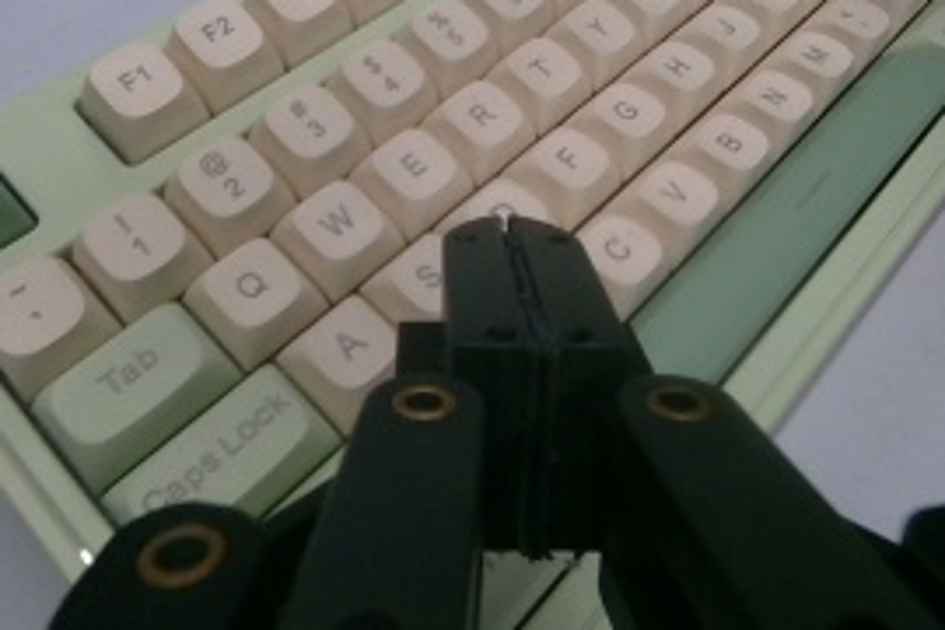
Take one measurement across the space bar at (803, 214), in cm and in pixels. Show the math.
Real size ≈ 1.7 cm
Endpoints: (766, 180), (833, 242)
Size in the image = √((833 − 766)² + (242 − 180)²) = 91 px
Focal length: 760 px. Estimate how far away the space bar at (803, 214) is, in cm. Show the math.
Distance = focal length × real size / size in the image = 760 × 1.7 / 91 = 14.2 cm
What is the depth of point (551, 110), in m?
0.16
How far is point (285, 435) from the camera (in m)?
0.12
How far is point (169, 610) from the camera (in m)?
0.05
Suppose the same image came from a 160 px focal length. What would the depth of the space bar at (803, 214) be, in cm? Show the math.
Distance = focal length × real size / size in the image = 160 × 1.7 / 91 = 3.0 cm
